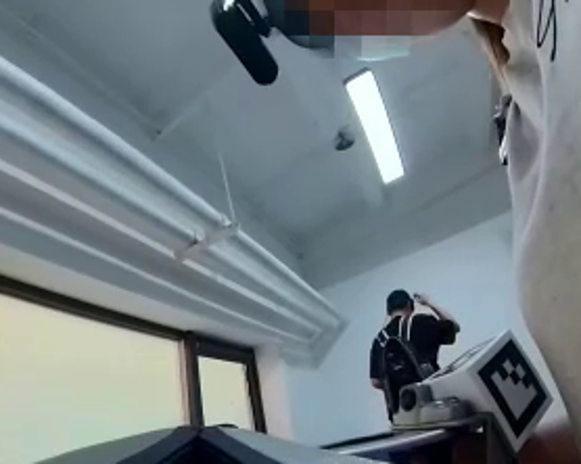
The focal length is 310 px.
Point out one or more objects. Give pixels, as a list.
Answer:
- window [38,385]

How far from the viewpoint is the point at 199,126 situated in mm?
2569

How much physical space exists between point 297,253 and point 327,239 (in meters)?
0.441

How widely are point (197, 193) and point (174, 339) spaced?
3.901 feet

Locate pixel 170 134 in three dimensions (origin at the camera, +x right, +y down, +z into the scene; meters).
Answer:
(-0.948, -0.824, 2.456)

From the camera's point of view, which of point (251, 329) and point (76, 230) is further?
point (251, 329)

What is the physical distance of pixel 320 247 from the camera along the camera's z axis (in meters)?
4.371

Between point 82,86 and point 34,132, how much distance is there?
1.105m

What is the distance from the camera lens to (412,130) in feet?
11.067

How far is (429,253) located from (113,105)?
3.521 meters

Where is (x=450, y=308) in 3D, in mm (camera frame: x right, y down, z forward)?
(1753, 775, 3390)

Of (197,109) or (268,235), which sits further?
(268,235)

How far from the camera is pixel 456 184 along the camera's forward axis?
12.826ft

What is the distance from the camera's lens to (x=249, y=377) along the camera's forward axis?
278.0 centimetres

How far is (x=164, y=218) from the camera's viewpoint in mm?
1467

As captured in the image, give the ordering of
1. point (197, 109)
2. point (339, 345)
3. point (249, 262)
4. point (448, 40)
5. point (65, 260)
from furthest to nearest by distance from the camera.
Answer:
point (339, 345) → point (448, 40) → point (197, 109) → point (249, 262) → point (65, 260)

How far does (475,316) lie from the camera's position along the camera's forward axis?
324.5 centimetres

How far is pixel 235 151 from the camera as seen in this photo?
2913mm
